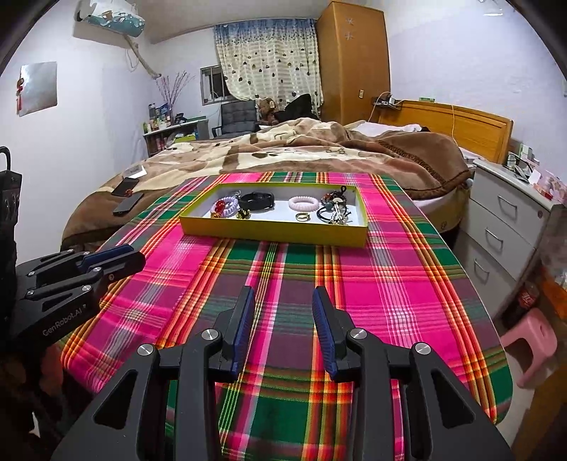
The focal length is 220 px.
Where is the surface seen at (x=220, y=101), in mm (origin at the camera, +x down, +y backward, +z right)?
(-1776, -2352, -790)

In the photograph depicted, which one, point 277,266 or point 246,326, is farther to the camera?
point 277,266

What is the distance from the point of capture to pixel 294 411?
121mm

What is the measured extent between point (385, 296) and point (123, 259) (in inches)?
9.93

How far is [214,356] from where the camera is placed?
7.1 cm

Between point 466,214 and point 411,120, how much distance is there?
1146mm

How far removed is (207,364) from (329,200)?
0.359 meters

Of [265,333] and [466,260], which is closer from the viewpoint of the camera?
[265,333]

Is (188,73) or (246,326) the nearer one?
(246,326)

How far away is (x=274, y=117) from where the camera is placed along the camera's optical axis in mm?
2316

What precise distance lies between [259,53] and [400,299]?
3020 millimetres

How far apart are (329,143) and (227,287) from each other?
1.161 metres

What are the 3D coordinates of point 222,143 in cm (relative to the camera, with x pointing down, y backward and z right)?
(-66.8, -140.1, -41.7)

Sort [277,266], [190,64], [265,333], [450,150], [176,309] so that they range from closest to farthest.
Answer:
1. [265,333]
2. [176,309]
3. [277,266]
4. [450,150]
5. [190,64]

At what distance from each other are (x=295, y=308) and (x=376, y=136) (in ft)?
4.713

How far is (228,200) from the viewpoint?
399 mm

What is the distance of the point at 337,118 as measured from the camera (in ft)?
6.511

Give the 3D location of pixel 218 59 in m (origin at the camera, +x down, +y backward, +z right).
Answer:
(-2.292, -2.010, -0.808)

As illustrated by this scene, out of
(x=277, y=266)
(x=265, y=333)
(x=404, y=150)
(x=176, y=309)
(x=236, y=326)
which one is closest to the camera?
(x=236, y=326)

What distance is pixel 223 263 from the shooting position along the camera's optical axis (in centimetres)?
27.0

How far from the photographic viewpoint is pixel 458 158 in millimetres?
637

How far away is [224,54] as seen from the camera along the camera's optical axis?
6.421 feet

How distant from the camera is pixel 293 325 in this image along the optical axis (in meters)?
0.189
